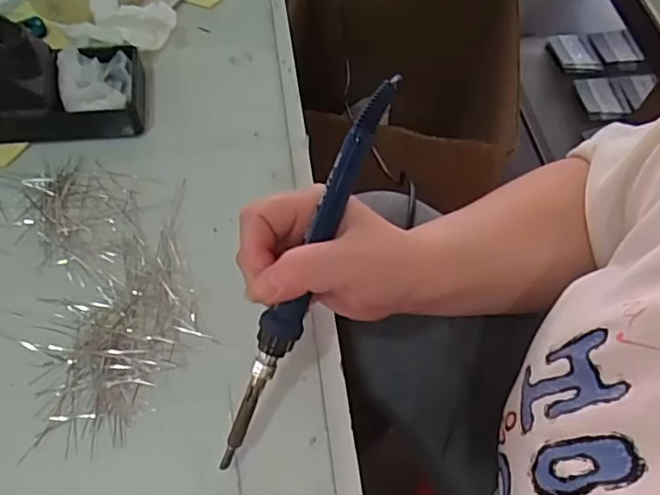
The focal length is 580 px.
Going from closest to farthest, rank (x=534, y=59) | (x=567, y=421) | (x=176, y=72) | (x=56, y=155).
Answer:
(x=567, y=421), (x=56, y=155), (x=176, y=72), (x=534, y=59)

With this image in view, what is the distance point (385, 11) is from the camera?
1169 millimetres

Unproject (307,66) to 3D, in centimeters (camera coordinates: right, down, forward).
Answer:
(-4.8, -36.8, 120.2)

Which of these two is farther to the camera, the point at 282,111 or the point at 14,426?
the point at 282,111

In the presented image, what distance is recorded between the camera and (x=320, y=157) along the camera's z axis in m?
0.834

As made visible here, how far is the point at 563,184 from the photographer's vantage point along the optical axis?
0.399 meters

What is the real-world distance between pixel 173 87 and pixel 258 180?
116 mm

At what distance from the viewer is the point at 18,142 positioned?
432 millimetres

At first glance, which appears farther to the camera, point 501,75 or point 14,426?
point 501,75

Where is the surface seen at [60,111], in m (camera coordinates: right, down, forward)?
(-0.196, -0.099, 0.422)

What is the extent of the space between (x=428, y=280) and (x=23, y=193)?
291mm

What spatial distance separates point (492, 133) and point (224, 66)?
1003 mm

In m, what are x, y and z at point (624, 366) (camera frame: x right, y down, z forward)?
(0.132, 0.054, 0.265)

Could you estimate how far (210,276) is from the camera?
0.382 meters

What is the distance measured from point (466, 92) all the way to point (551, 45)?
0.195 metres

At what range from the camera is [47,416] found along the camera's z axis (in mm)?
326

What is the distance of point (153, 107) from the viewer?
17.89 inches

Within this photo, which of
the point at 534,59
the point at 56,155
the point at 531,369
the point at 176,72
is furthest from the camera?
the point at 534,59

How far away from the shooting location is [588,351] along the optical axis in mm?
280

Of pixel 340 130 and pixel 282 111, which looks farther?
pixel 340 130

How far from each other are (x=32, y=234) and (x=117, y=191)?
0.064m

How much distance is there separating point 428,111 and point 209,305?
1.050m

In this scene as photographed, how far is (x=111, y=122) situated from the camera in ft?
1.422
